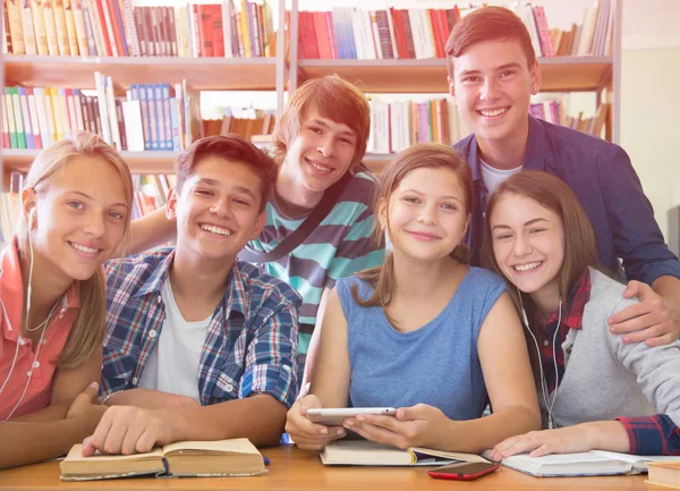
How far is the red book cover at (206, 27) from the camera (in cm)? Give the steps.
Edge pixels: (204, 4), (208, 56)
Real span ≈ 24.9 cm
Span in the image = √((208 - 204)² + (56 - 4)²) = 52 px
Focal length ≈ 740 px
Depth = focal length · real span / span in the image = 740 · 24.9 / 52 = 354.3 cm
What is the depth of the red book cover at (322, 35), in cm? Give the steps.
Edge pixels: (320, 11), (327, 59)
Real span ≈ 22.5 cm
Span in the image = √((327 - 320)² + (59 - 11)²) = 49 px
Depth = focal length · real span / span in the image = 740 · 22.5 / 49 = 339.8 cm
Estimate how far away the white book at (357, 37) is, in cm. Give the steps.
Edge pixels: (355, 9), (362, 59)
Real span ≈ 23.7 cm
Span in the image = √((362 - 355)² + (59 - 9)²) = 50 px
Depth = focal length · real span / span in the image = 740 · 23.7 / 50 = 350.8 cm
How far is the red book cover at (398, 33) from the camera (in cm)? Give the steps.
Edge pixels: (395, 8), (404, 58)
Real span ≈ 23.8 cm
Span in the image = √((404 - 395)² + (58 - 8)²) = 51 px
Depth = focal length · real span / span in the image = 740 · 23.8 / 51 = 345.3 cm
